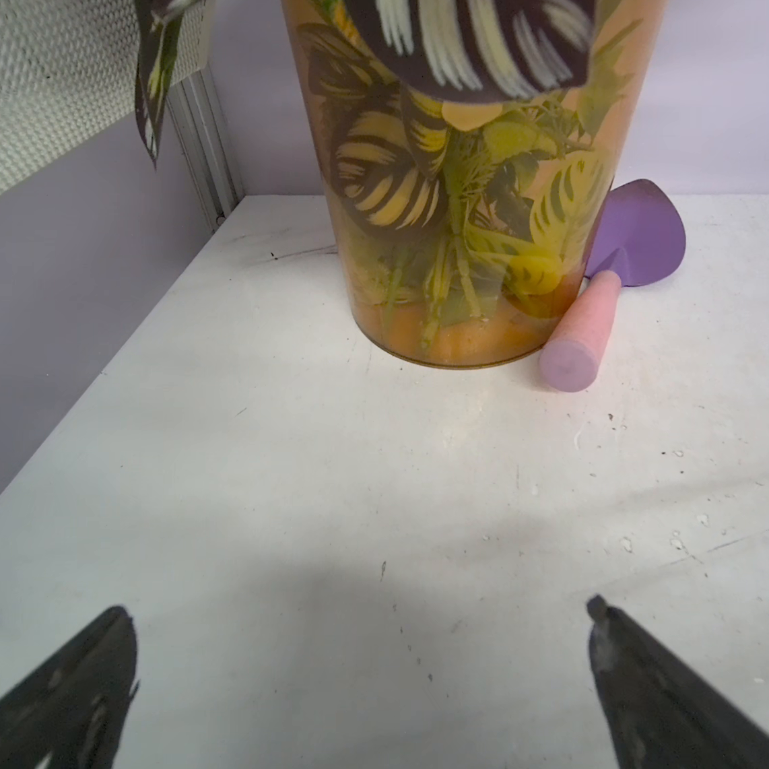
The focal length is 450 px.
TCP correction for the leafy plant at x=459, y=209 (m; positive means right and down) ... [0.040, -0.059]
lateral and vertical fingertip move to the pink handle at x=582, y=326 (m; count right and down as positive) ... [0.105, -0.008]
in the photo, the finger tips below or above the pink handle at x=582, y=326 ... below
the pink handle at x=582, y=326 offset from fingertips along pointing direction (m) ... 0.147
